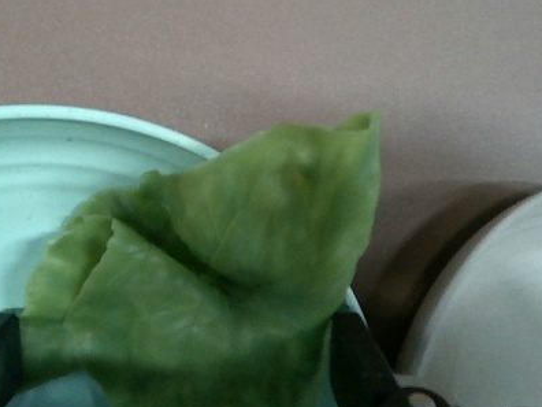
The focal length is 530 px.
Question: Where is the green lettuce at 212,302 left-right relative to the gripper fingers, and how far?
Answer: Something like 1 cm to the right.

